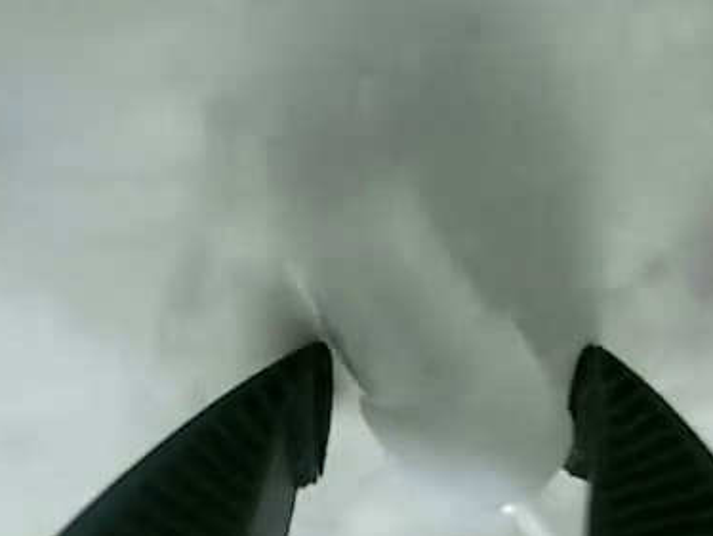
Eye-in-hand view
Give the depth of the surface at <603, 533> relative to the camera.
9.2cm.
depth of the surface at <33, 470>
13.4cm.
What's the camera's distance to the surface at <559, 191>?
12.0cm.
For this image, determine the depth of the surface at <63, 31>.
10.5cm.
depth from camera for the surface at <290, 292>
12.4cm.
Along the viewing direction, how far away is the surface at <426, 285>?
12.3cm.
